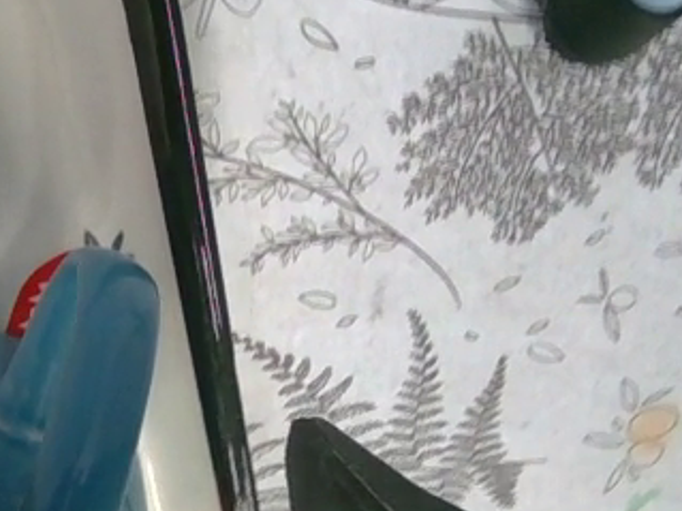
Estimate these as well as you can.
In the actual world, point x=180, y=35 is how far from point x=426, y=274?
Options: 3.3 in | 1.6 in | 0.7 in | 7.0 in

3.3 in

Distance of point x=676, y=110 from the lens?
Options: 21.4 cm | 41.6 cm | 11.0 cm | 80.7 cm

21.4 cm

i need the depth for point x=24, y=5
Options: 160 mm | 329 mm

160 mm

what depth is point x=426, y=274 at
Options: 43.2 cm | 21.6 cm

21.6 cm

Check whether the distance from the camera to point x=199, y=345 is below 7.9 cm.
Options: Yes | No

No

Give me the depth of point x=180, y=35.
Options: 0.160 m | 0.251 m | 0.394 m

0.160 m

